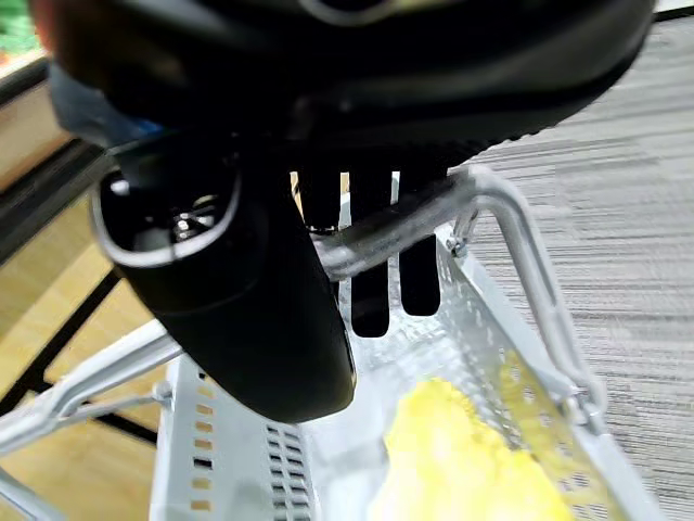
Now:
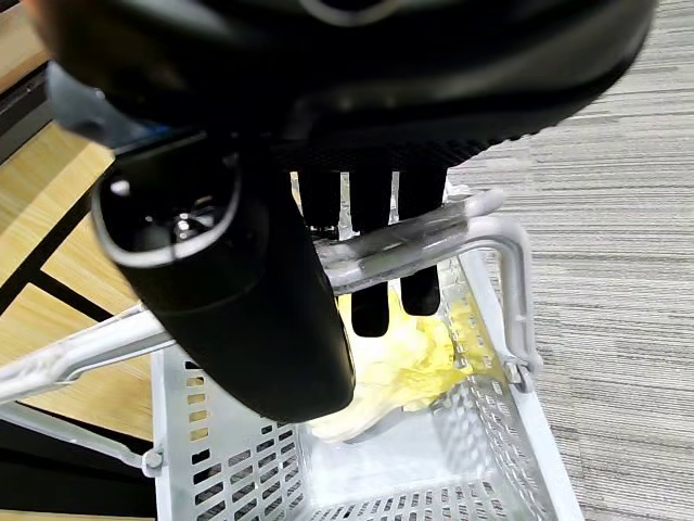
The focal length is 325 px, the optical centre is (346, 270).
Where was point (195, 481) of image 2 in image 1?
out of view
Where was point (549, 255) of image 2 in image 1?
[607, 315]
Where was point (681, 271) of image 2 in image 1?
out of view
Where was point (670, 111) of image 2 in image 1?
out of view
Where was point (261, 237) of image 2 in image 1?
on the gripper
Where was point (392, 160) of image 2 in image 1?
on the gripper
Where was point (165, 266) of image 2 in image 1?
on the gripper
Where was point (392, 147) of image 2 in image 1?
on the gripper
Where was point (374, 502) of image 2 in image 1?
out of view
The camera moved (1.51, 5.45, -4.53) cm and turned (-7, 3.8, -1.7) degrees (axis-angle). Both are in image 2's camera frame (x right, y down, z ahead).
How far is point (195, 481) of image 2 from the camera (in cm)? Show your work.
Match in image 1: out of view, so can't triangulate
Estimated depth ≈ 27.4 cm
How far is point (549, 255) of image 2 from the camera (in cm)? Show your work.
Match in image 1: (607, 315)
Lens distortion: small
Corrected for the turn = (607, 315) rotated by (7, -3.8, 1.7) degrees = (570, 281)
Parallax in y = 281 - 255 = 26 px
Pixels from centre = 281 - 270 = 11 px
Depth = (focal length * move down - pixels from centre * move ahead) / parallax = (325 * 5.45 - 11 * (-4.53)) / 26 = (1771.25 - (-49.83)) / 26 = 1821.08 / 26 = 70.0 cm
